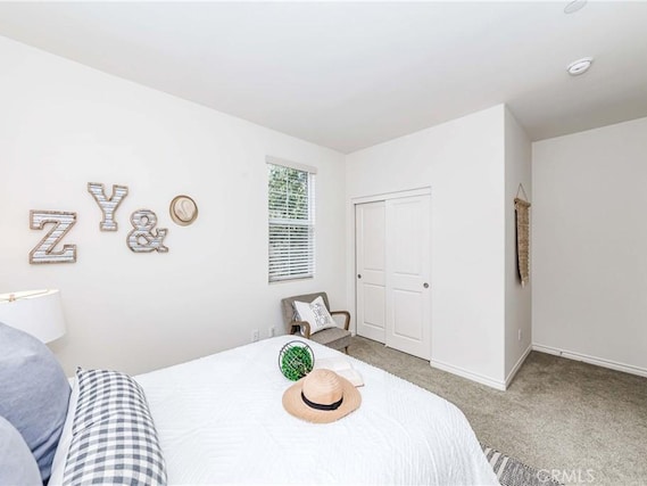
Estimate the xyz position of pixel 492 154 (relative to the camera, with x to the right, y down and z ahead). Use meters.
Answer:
(1.67, -0.88, 2.86)

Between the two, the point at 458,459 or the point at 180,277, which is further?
the point at 180,277

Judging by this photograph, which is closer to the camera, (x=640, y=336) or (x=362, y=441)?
(x=362, y=441)

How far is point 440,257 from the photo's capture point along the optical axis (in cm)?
329

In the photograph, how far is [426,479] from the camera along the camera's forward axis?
3.57 ft

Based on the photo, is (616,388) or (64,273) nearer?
(64,273)

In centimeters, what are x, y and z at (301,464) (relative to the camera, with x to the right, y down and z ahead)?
(-8, 80, 104)

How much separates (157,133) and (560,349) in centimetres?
514

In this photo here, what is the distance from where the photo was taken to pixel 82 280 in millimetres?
2111

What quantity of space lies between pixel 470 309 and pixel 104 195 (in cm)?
352

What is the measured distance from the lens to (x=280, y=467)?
40.6 inches

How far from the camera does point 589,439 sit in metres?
2.09

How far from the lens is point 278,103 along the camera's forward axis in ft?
9.01

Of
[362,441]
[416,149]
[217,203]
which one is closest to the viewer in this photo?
[362,441]

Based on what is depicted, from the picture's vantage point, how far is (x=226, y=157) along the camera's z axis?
2.97 meters

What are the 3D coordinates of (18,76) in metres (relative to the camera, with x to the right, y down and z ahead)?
(-2.04, -1.11, 1.88)

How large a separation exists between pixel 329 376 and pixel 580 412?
8.03ft

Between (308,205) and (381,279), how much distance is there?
4.74 ft

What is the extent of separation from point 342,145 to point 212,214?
2.04m

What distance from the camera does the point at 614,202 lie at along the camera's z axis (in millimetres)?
3318

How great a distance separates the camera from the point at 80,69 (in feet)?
6.92

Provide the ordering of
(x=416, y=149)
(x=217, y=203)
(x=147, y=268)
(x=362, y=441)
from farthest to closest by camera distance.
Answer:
(x=416, y=149) → (x=217, y=203) → (x=147, y=268) → (x=362, y=441)

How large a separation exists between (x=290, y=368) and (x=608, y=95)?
3.56 m
